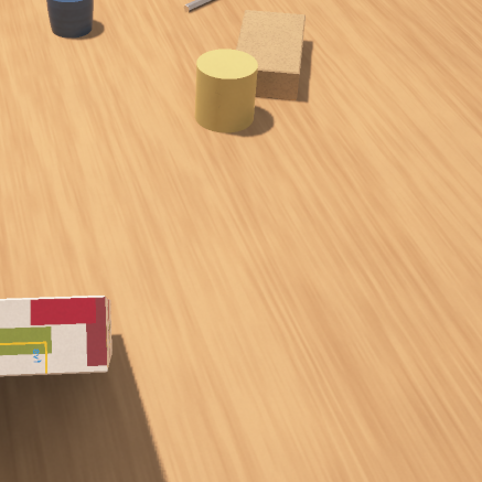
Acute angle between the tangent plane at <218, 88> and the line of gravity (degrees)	0 degrees
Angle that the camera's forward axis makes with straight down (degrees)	50 degrees
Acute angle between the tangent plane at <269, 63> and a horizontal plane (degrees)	0 degrees
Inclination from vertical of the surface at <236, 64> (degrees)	90 degrees
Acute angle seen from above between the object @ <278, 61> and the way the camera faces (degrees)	3 degrees
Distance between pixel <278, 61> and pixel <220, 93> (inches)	2.4 in
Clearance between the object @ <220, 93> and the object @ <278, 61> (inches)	0.3 in
